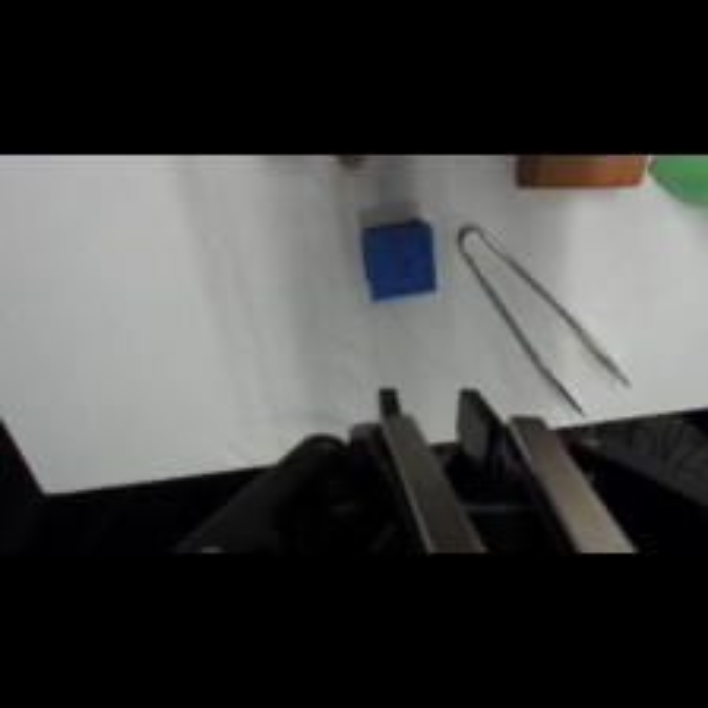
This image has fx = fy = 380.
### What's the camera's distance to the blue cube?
roughly 319 mm

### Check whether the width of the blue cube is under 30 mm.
no

